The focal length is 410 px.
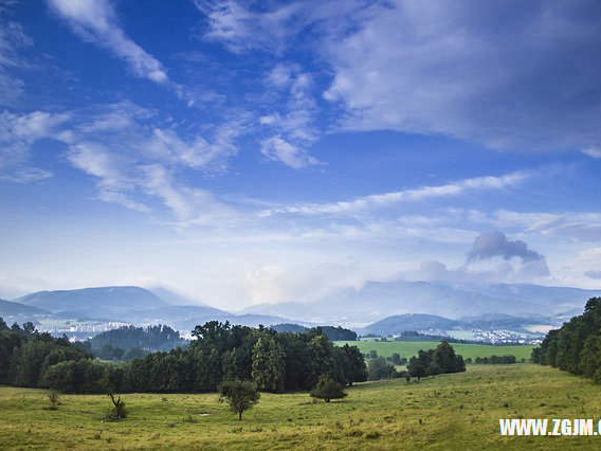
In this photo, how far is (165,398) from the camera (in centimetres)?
6989

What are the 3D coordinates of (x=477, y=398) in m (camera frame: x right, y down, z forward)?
(22.95, 22.38, 51.74)

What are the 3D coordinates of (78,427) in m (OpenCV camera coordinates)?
(-21.58, 19.69, 40.21)

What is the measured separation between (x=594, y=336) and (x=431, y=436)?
5503cm

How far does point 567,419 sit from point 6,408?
59605 millimetres

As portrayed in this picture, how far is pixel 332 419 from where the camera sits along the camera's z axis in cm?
4288

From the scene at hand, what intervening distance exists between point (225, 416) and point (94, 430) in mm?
16267

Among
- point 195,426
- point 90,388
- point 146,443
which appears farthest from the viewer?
point 90,388

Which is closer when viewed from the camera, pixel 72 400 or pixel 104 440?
pixel 104 440

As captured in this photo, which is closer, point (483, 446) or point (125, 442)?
point (483, 446)

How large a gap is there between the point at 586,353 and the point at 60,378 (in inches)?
3812

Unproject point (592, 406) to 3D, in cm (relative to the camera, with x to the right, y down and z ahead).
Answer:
(2910, 1801, 3958)

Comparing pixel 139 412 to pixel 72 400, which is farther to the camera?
pixel 72 400

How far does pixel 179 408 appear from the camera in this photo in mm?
56667

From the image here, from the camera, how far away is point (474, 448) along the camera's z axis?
2729 cm

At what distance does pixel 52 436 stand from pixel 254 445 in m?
17.4

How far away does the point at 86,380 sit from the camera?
81.0 metres

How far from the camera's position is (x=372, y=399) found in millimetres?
62587

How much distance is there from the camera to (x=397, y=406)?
5105 centimetres

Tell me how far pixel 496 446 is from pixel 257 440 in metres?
18.0

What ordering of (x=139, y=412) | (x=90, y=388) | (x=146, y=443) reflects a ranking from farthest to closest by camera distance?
(x=90, y=388)
(x=139, y=412)
(x=146, y=443)

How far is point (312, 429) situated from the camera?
3697 cm

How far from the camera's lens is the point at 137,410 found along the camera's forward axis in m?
53.6
